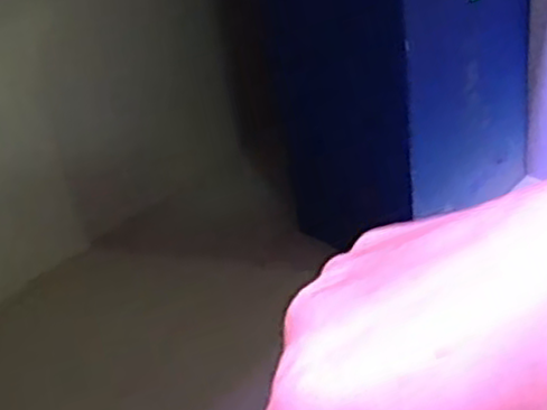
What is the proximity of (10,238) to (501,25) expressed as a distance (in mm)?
385

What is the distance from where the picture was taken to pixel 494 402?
0.183m

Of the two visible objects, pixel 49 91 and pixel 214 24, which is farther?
pixel 214 24

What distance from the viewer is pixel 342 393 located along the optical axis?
193mm

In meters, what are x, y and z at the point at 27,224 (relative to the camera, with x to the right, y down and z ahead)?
(-0.180, 0.013, 0.627)

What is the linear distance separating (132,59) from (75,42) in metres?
0.054

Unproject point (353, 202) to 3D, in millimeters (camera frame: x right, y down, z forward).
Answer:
(58, -2, 600)

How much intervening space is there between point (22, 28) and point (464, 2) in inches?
12.10

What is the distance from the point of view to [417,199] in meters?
0.556

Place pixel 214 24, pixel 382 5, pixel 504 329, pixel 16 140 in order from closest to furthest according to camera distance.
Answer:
pixel 504 329 < pixel 382 5 < pixel 16 140 < pixel 214 24

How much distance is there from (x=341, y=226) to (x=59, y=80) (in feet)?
0.773

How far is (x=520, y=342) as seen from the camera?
0.603 feet

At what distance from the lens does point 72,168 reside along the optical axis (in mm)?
645

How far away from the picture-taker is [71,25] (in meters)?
0.614

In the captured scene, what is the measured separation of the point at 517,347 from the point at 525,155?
494 millimetres

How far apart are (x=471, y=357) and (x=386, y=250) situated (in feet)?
0.145

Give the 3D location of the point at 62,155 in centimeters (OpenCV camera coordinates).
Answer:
(-15.9, -3.8, 63.7)

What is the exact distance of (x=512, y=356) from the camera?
0.603 ft

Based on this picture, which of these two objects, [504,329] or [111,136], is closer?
[504,329]

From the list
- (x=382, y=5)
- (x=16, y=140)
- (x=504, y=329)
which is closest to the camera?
(x=504, y=329)

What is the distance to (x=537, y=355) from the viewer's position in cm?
18.3

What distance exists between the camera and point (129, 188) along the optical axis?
0.687 m

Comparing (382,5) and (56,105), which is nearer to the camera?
(382,5)
